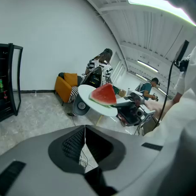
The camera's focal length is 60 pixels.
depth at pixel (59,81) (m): 1.355
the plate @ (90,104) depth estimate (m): 0.170
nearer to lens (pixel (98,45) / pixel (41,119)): pixel (41,119)
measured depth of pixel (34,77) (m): 0.949
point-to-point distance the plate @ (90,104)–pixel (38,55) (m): 1.563
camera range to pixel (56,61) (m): 1.154
